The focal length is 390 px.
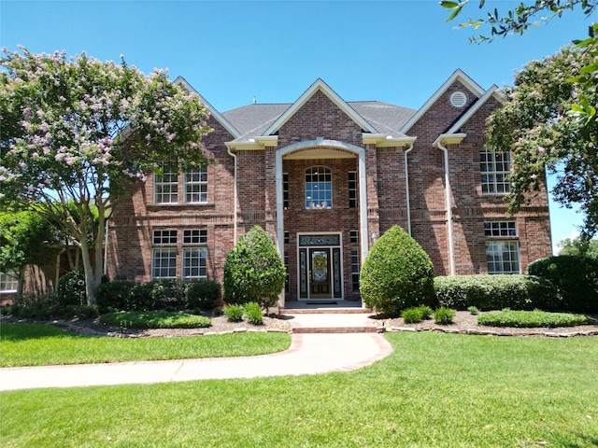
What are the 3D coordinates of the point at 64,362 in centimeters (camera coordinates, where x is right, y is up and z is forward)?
(-481, -285, 805)

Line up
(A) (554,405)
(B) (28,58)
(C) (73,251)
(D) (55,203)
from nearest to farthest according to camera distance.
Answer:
(A) (554,405) → (B) (28,58) → (D) (55,203) → (C) (73,251)

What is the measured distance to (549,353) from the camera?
809 centimetres

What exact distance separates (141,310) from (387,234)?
9.01 m

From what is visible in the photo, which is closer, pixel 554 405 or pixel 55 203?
pixel 554 405

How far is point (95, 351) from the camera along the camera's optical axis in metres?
8.69

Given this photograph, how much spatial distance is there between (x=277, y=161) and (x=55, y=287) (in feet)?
40.1

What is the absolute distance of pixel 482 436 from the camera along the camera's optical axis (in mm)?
4172

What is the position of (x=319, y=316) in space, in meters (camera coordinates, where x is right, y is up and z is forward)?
(0.68, -3.14, 13.23)

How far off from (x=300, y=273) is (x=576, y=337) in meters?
10.0

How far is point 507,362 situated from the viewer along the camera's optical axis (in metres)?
7.30

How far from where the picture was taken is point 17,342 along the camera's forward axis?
32.0 feet

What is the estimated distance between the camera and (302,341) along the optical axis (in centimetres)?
978

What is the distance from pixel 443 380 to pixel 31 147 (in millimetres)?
11319

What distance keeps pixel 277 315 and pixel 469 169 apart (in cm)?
973

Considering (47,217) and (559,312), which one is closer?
(559,312)

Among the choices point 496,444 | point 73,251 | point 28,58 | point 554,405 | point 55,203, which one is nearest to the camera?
point 496,444

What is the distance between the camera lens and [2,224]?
1639 centimetres

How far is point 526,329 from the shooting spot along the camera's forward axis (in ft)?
33.6

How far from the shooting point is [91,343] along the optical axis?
31.2 feet

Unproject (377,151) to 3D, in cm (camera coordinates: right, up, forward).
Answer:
(323, 297, 1605)

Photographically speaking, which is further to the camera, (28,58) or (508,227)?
(508,227)

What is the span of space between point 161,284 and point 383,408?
1161 centimetres
